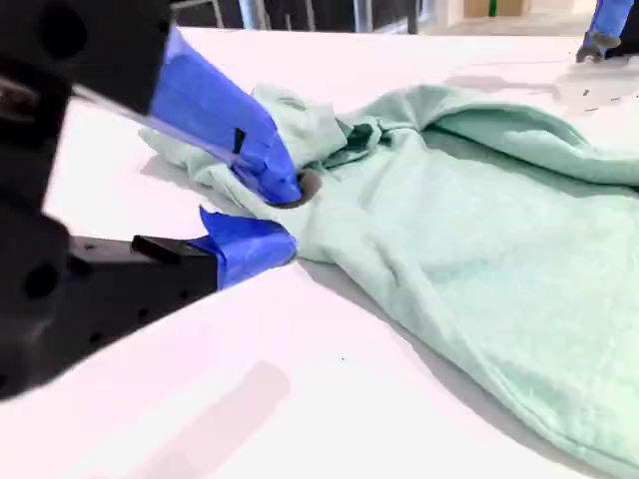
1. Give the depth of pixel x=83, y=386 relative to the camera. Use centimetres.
13.7 centimetres
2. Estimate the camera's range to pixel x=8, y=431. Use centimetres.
12.7 centimetres
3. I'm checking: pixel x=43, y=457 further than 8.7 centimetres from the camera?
yep
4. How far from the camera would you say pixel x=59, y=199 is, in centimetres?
23.0 centimetres
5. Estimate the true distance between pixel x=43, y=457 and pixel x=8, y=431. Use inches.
0.7 inches
